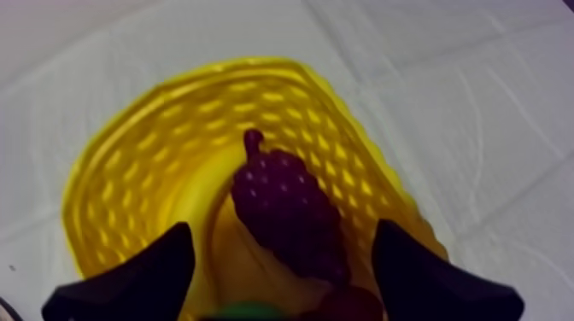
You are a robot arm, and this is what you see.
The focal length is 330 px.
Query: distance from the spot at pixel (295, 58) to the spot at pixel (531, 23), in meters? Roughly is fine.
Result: The distance of the spot at pixel (295, 58) from the spot at pixel (531, 23) is about 0.38 meters.
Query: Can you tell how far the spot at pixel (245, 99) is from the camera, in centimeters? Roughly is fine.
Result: The range from the camera to the spot at pixel (245, 99) is 23 centimeters.
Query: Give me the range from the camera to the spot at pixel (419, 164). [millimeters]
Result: The distance between the lens and the spot at pixel (419, 164) is 288 millimeters.
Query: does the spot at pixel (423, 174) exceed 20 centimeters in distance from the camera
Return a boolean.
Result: True
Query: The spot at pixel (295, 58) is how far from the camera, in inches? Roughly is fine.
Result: The spot at pixel (295, 58) lies at roughly 13 inches from the camera.
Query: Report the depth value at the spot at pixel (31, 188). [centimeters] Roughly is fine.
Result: The distance between the lens and the spot at pixel (31, 188) is 26 centimeters.
